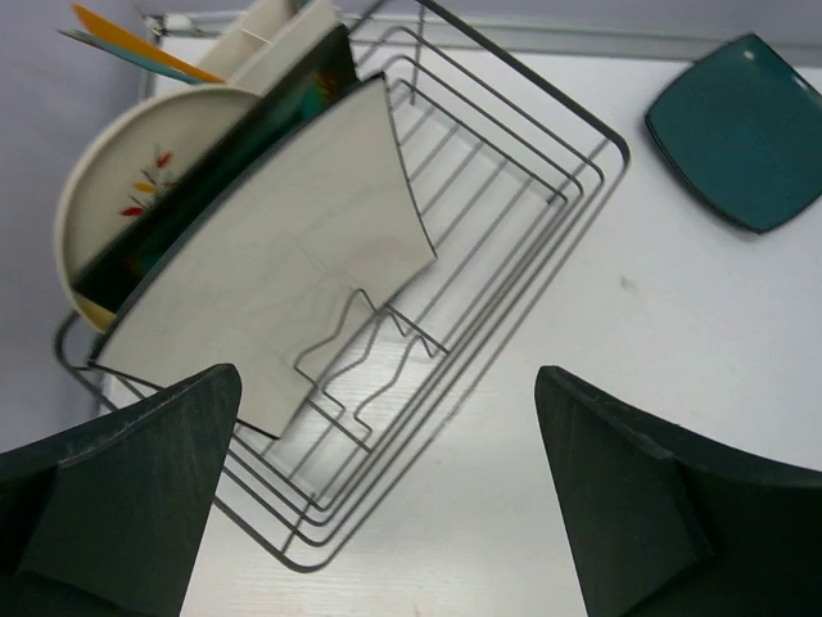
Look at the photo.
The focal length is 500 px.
Input: Where would you grab the white cutlery caddy seen at (276, 31), its right or left side, to pull it out toward the nearest side edge of the image?
Output: Left
Input: If the white cutlery caddy seen at (276, 31) must end up exactly halfway across the photo, which way does it travel, right or left?
Output: Right
